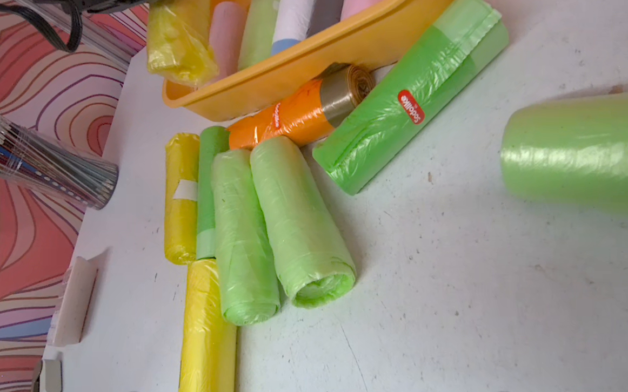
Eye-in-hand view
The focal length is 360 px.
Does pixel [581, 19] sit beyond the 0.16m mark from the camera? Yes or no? yes
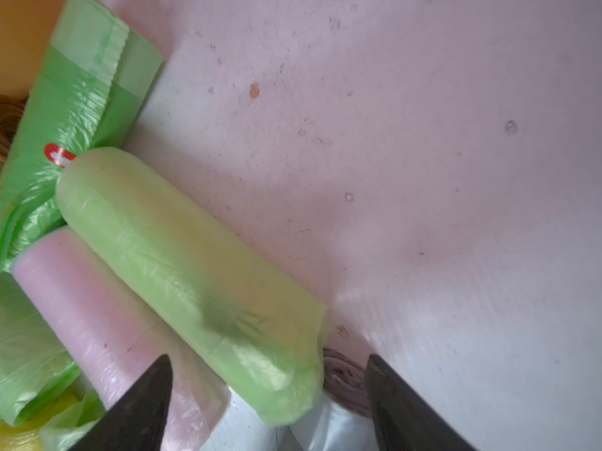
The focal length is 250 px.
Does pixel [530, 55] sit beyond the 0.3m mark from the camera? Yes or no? no
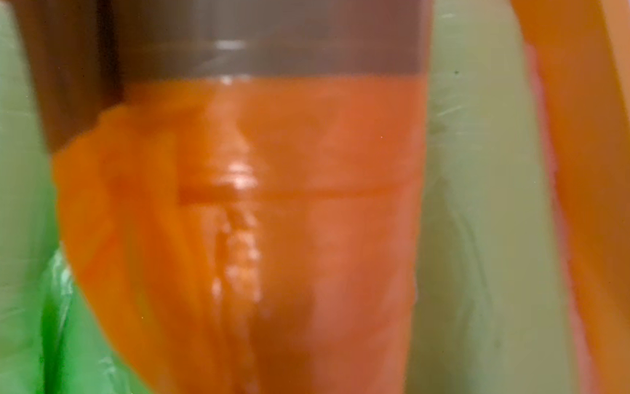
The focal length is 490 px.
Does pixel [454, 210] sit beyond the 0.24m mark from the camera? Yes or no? no
